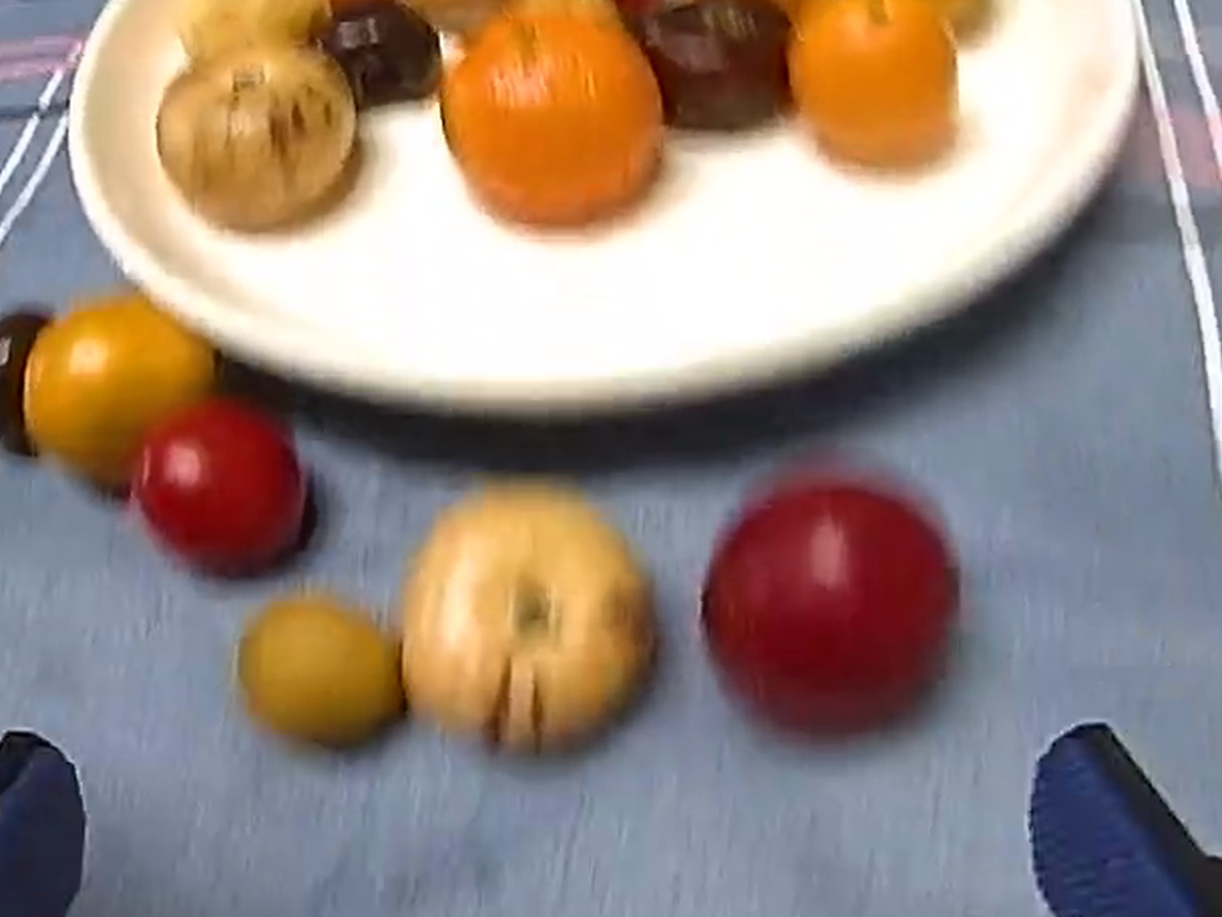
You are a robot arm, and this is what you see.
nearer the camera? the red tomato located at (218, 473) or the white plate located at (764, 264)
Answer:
Going with the red tomato.
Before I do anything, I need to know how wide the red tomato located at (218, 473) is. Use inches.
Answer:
It's about 1.2 inches across.
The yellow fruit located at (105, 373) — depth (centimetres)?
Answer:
The depth is 22.2 centimetres.
